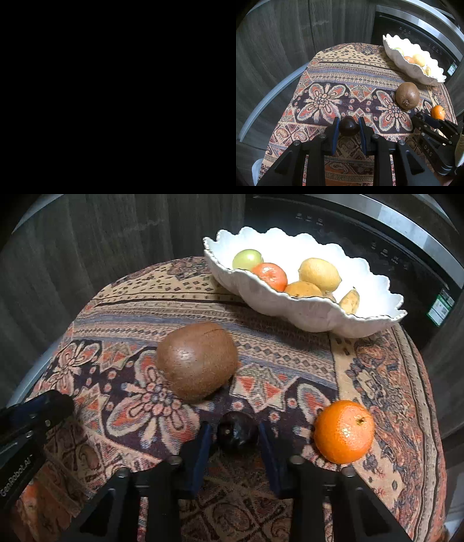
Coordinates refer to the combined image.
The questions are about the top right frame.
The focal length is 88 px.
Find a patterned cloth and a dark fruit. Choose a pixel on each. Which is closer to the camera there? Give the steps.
Patterned cloth: pixel (336, 69), depth ≈ 21.8 cm
Dark fruit: pixel (349, 127), depth ≈ 10.0 cm
Compare the depths: 10.0 < 21.8
Closer: dark fruit
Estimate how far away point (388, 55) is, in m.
0.24
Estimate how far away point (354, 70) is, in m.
0.22
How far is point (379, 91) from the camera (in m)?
0.19
